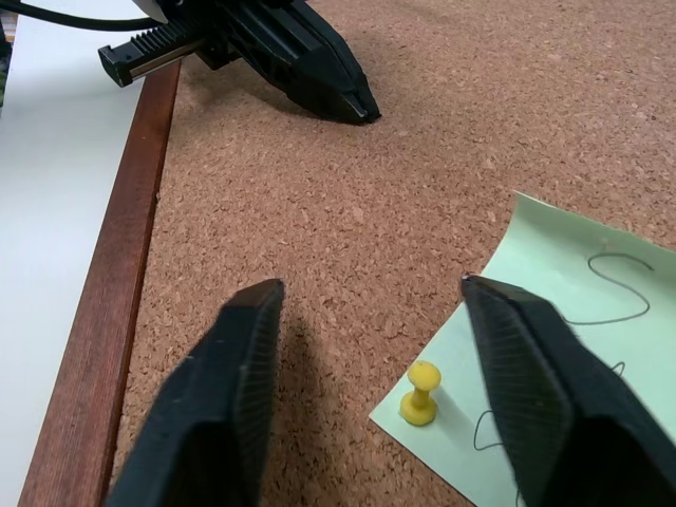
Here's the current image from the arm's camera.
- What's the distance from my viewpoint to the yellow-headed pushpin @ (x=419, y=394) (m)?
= 0.084
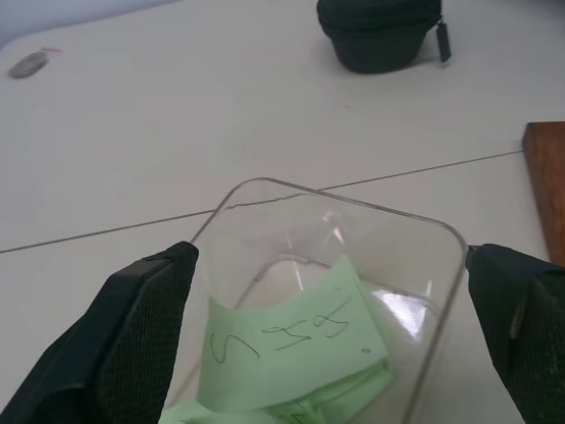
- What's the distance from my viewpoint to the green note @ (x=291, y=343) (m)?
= 0.164
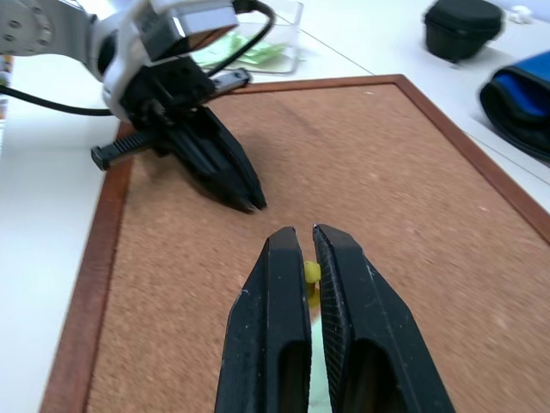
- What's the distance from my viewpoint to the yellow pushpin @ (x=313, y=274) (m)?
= 0.084
